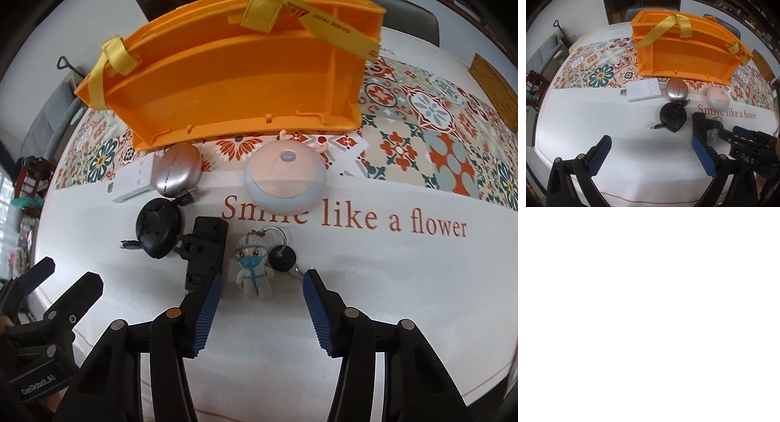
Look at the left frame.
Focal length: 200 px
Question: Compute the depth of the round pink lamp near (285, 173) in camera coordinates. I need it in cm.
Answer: 15.3 centimeters.

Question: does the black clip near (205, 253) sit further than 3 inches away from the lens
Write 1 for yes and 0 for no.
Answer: 1

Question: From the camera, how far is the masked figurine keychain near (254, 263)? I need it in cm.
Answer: 15.0 centimeters.

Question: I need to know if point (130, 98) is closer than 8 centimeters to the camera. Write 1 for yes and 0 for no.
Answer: 0

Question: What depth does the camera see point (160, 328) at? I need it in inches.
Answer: 2.5 inches.

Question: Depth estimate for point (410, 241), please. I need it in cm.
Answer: 15.1 centimeters.

